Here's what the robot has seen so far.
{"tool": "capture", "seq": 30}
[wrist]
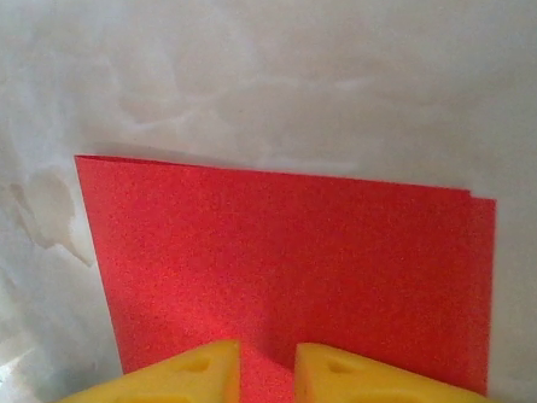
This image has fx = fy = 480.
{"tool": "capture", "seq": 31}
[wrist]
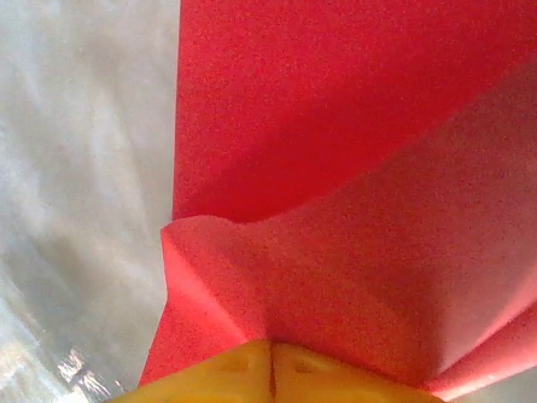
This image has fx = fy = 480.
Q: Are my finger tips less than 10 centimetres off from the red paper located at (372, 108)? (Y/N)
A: Y
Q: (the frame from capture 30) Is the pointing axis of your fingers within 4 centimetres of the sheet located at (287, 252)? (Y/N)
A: Y
